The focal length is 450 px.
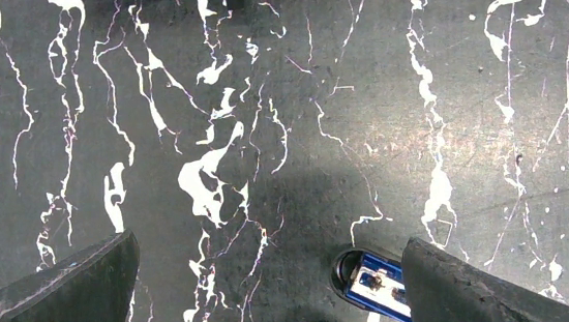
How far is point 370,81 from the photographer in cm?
23.8

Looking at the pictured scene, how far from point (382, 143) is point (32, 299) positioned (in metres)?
0.184

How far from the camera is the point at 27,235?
26.1cm

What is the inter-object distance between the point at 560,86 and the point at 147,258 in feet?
0.770

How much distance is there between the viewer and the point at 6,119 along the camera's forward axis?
26.5 cm

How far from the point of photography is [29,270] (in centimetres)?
26.0

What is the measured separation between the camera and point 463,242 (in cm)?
22.8

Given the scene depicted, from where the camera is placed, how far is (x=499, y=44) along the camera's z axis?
23.0 cm

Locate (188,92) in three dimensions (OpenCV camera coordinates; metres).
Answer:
(-0.053, -0.038, 0.250)

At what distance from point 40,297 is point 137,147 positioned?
0.172 metres

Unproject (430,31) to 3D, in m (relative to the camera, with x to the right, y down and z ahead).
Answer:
(0.075, -0.066, 0.234)

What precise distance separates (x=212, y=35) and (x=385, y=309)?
6.64 inches

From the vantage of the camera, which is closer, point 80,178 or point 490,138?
point 490,138

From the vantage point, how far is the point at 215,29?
250mm

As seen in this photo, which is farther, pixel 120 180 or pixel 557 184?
pixel 120 180

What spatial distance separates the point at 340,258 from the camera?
9.11 inches

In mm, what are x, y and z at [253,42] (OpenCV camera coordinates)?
(-17, -63, 246)

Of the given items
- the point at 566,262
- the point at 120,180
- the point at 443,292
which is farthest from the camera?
the point at 120,180

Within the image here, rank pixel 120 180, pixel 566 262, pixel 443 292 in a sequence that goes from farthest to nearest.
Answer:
pixel 120 180, pixel 566 262, pixel 443 292

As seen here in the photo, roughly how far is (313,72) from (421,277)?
0.462 feet

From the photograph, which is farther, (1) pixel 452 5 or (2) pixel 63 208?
(2) pixel 63 208

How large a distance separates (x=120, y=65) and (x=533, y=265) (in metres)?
0.245

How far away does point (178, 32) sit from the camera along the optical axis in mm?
252
